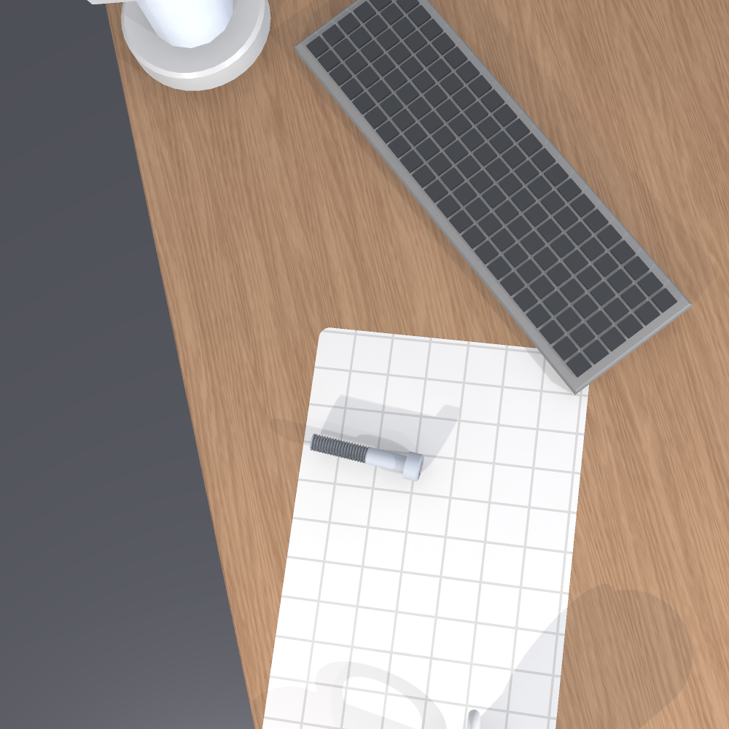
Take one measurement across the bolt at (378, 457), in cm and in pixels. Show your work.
True span ≈ 10.3 cm
Edges: (310, 441), (421, 468)
Apparent span = √((421 - 310)² + (468 - 441)²) = 114 px
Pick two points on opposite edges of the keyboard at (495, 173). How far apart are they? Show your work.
True span ≈ 13.1 cm
Edges: (435, 223), (544, 134)
Apparent span = √((544 - 435)² + (223 - 134)²) = 141 px
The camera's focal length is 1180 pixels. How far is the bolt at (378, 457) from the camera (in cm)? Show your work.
Depth = focal length × true span / apparent span = 1180 × 10.3 / 114 = 106.6 cm
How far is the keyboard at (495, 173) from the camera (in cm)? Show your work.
Depth = focal length × true span / apparent span = 1180 × 13.1 / 141 = 109.6 cm
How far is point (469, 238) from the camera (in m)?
1.080
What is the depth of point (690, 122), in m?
1.094
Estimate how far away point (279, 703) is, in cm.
103.0
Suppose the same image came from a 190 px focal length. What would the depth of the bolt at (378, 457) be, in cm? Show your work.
Depth = focal length × true span / apparent span = 190 × 10.3 / 114 = 17.2 cm
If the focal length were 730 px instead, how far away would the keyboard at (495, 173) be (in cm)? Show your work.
Depth = focal length × true span / apparent span = 730 × 13.1 / 141 = 67.8 cm
